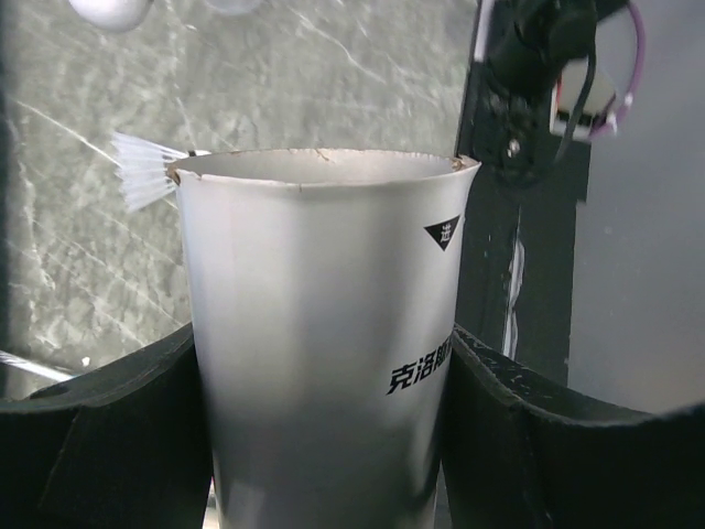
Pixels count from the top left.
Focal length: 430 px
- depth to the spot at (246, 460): 90 millimeters
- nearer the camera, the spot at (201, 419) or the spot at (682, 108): The spot at (201, 419)
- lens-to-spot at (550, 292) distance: 365 millimeters
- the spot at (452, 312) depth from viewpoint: 95 millimeters
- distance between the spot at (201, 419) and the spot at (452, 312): 68 millimeters
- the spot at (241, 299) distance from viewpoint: 76 millimeters
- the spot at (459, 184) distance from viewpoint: 80 millimeters
